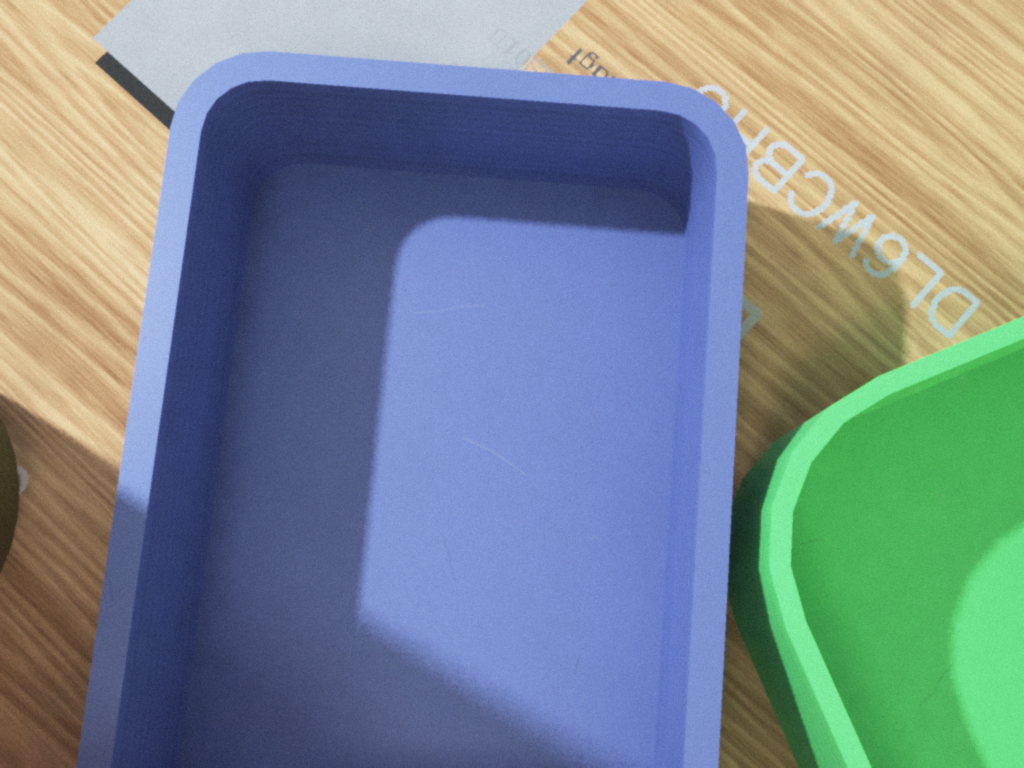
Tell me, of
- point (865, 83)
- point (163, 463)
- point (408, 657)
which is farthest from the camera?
point (865, 83)

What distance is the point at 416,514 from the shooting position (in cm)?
25.4

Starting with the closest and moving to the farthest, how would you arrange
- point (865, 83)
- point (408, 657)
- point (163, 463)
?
point (163, 463)
point (408, 657)
point (865, 83)

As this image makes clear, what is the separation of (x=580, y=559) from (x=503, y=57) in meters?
0.118

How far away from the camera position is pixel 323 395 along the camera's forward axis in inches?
10.19

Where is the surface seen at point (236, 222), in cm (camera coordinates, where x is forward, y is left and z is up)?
(25.5, 6.0, 3.5)

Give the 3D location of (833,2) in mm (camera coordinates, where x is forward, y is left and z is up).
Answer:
(278, -76, 90)

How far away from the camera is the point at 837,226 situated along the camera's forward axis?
26.8 centimetres

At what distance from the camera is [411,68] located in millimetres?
226

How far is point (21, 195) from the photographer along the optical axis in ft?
0.889

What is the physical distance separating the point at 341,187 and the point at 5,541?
0.106 m

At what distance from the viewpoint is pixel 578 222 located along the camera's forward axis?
266mm

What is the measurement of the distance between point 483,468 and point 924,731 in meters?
0.107

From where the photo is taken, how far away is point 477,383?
259 mm

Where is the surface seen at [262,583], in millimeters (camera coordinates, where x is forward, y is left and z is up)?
(251, 53, -43)

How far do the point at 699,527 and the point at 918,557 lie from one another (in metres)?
0.069

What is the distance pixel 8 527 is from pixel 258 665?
6.2cm

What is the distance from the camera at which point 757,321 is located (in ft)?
0.867

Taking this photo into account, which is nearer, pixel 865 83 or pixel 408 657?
pixel 408 657

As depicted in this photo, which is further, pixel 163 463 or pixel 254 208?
pixel 254 208

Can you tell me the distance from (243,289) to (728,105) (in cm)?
11.9

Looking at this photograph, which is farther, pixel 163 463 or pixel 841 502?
pixel 841 502

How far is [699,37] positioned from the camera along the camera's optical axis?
0.277 metres
